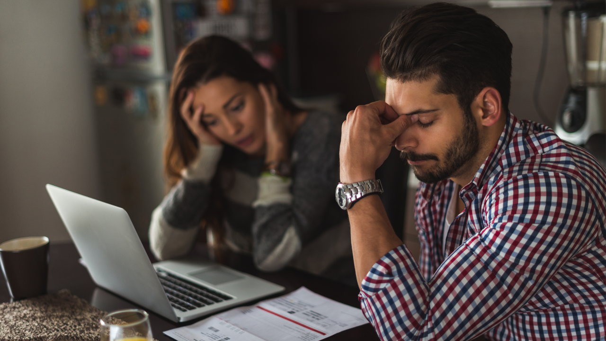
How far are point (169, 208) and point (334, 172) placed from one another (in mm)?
489

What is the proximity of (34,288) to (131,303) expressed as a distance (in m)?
0.20

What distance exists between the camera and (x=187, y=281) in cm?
118

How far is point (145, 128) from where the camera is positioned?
9.59 feet

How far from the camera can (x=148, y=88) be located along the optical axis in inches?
111

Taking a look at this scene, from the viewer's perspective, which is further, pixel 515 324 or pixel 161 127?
pixel 161 127

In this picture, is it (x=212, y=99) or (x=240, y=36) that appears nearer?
(x=212, y=99)

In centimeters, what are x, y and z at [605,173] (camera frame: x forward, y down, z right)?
(88, 1, 49)

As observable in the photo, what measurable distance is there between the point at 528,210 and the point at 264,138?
0.94 meters

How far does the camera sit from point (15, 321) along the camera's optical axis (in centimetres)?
97

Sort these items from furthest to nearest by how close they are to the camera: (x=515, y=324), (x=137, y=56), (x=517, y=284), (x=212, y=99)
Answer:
(x=137, y=56)
(x=212, y=99)
(x=515, y=324)
(x=517, y=284)

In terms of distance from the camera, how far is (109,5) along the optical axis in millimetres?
2881

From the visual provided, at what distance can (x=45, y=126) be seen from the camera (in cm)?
290

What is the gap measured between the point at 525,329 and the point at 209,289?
1.98ft

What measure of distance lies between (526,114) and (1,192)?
2620 millimetres

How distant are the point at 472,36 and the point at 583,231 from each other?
1.13 feet

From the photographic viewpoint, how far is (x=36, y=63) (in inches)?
112

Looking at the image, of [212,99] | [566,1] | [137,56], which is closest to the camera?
[212,99]

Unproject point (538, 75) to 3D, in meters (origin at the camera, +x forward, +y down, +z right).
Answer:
(2.38, -0.42, 1.04)

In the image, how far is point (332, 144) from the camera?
150 centimetres

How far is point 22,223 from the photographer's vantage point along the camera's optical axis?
2.84m

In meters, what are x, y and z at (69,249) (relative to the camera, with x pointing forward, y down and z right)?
(1.42, 0.21, -0.61)

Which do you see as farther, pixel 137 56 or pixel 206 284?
pixel 137 56
